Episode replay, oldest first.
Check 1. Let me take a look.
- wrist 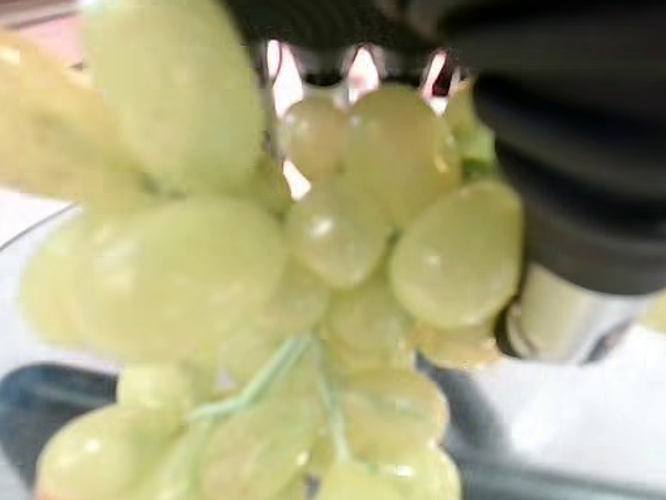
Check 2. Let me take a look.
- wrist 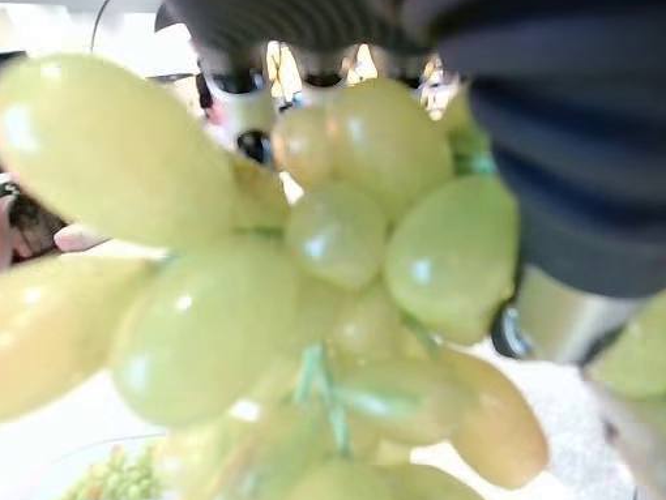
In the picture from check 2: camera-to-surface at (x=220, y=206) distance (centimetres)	8.0
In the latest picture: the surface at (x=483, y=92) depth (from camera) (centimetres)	6.1
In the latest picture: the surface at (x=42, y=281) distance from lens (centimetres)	7.4
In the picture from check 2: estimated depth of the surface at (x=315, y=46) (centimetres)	9.0
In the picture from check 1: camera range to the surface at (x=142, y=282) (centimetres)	6.5
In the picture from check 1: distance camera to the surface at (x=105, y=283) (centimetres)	6.5
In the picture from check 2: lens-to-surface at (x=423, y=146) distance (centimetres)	8.4
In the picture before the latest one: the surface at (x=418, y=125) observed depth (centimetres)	8.6
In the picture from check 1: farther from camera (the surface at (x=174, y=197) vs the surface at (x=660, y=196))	surface at (x=174, y=197)
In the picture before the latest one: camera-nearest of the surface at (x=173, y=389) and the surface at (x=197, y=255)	surface at (x=197, y=255)
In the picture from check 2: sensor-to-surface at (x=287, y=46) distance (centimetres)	9.2
